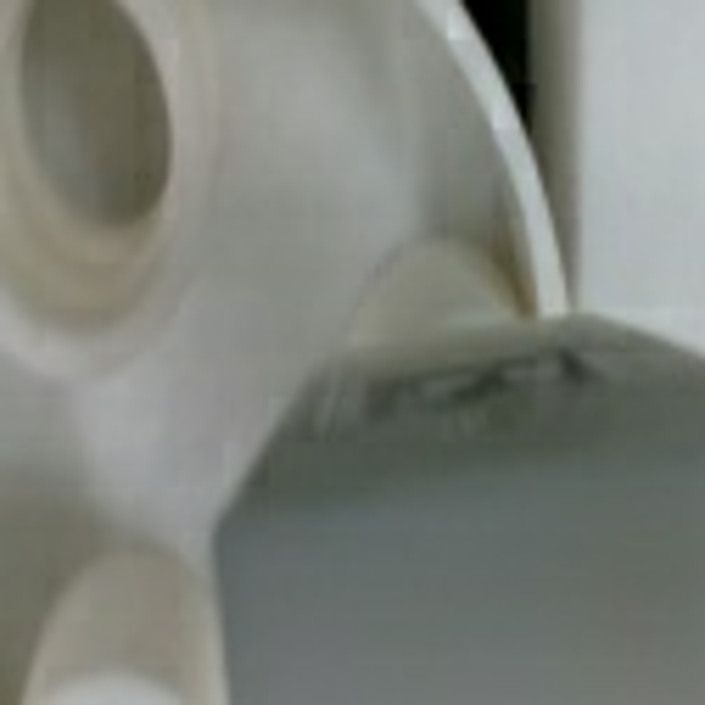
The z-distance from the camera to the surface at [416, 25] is 12.8 cm.
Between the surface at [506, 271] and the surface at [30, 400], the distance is 7.3 cm.
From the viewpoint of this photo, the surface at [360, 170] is 13.7 cm away.
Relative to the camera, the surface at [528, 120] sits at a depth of 13.6 cm.
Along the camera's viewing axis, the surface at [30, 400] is 14.1 cm out.
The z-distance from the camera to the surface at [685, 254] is 11.9 cm.
